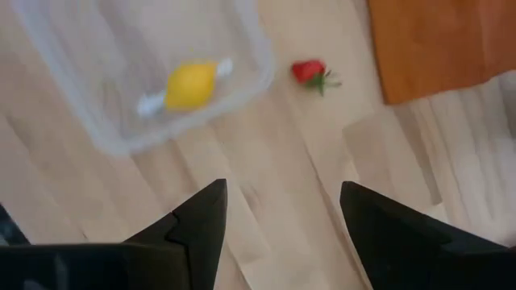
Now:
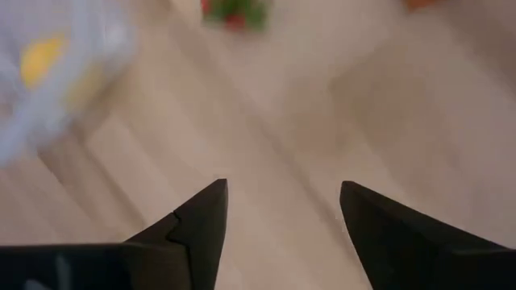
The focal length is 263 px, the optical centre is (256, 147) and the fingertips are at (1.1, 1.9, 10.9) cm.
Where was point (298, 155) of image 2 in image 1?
[320, 172]
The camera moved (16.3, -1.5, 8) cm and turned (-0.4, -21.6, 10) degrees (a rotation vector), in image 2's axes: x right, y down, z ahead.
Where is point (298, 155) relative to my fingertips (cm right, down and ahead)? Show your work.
Same point in image 1: (320, 172)
Lens distortion: small
Without the rotation = (320, 172) rotated by (0.4, 21.6, -10) degrees = (446, 151)
Shift in x = 446 − 298 = 148 px
Pixels from centre = 446 − 256 = 190 px
Depth = (focal length × move right − pixels from centre × move ahead) ÷ shift = (263 × 16.3 − 190 × 8) ÷ 148 = (4286.9 − 1520) ÷ 148 = 2766.9 ÷ 148 = 18.7 cm
Right of the camera = (x − centre x) × depth ÷ focal length = (298 − 256) × 18.7 ÷ 263 = 3.0 cm
Down from the camera = (y − centre y) × depth ÷ focal length = (155 − 147) × 18.7 ÷ 263 = 0.6 cm
Offset = (right, down, depth) − fingertips = (3.0, 0.6, 18.7) − (1.1, 1.9, 10.9) = (1.9, -1.3, 7.8) cm
If I closed now, would that point be between the fingertips? no
